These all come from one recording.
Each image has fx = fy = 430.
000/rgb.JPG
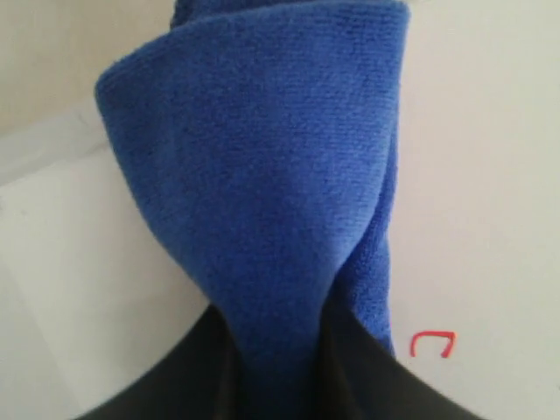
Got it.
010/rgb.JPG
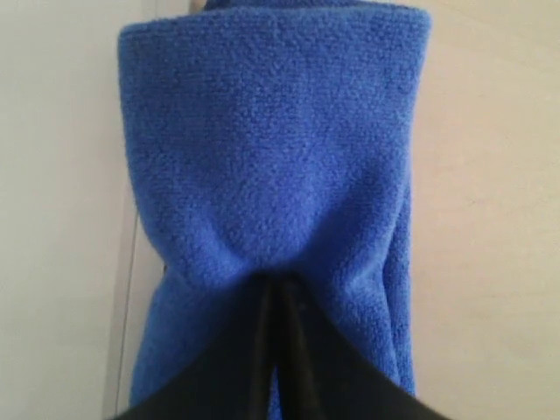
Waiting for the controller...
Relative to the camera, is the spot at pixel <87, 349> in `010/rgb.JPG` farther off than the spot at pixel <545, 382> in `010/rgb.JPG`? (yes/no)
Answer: No.
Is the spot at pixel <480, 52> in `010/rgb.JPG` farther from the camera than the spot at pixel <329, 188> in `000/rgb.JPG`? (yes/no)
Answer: Yes.
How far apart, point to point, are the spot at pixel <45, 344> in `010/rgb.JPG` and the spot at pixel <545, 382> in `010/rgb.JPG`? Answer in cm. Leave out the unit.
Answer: 16.7
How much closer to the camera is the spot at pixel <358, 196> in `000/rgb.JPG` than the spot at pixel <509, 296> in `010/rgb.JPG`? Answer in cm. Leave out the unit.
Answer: 6.2
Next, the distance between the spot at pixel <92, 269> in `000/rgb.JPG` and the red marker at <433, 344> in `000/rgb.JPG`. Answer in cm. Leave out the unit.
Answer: 11.5
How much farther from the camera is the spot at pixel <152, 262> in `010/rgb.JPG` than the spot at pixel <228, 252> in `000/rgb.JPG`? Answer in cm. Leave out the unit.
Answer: 5.2
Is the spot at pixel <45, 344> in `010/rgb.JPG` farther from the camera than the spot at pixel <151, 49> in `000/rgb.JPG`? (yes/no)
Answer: Yes.
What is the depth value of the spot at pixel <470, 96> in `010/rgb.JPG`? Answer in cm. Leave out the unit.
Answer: 15.0
